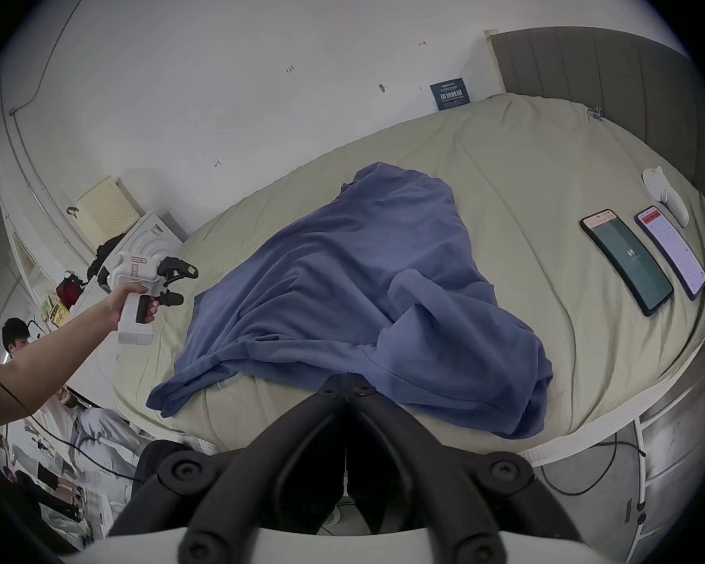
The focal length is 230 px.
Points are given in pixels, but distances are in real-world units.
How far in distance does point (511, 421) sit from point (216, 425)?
0.36 metres

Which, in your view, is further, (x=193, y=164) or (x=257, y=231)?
(x=193, y=164)

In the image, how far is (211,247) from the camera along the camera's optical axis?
0.79 meters

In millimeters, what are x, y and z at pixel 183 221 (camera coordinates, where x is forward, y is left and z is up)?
(1356, 1232, 442)

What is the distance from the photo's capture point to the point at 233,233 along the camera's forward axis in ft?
2.49

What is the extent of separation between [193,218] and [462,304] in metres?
1.75

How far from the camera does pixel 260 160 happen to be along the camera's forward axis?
42.54 inches

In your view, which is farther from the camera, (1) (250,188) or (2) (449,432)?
(1) (250,188)

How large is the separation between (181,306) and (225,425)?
0.48 m

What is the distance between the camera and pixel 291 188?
798 millimetres

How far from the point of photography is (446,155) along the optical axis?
45.2 centimetres

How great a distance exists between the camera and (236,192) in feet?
4.00

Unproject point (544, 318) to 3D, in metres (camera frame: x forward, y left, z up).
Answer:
(0.178, -0.193, -0.037)

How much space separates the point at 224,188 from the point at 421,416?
1.49 metres

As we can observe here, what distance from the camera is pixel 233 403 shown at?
0.27 metres

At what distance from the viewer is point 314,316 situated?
0.27m

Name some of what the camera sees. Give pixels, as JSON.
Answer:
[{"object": "grey headboard", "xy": [608, 76]}]

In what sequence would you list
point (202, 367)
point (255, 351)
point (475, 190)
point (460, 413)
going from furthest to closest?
point (475, 190) → point (202, 367) → point (255, 351) → point (460, 413)
